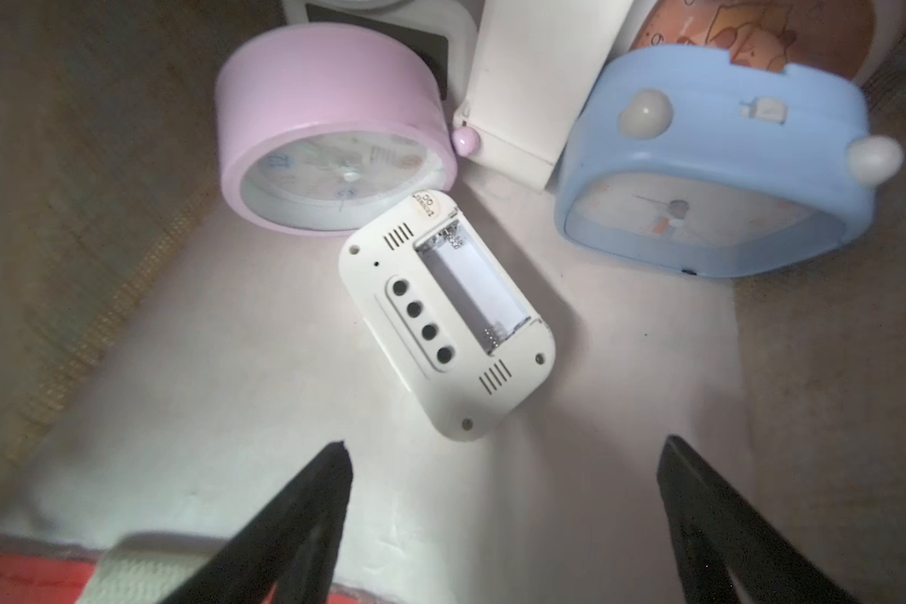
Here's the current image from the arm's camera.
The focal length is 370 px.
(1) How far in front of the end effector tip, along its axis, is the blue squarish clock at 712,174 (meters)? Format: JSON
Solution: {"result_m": 0.040}
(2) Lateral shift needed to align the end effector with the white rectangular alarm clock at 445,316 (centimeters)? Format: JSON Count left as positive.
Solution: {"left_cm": 2.3}
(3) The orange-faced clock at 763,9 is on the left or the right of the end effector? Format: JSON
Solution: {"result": "right"}
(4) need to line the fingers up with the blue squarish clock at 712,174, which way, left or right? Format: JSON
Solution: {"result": "right"}
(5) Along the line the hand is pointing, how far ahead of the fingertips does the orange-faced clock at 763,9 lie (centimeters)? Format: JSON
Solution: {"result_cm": 7.8}
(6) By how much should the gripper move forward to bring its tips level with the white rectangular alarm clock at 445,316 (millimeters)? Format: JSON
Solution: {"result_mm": 57}
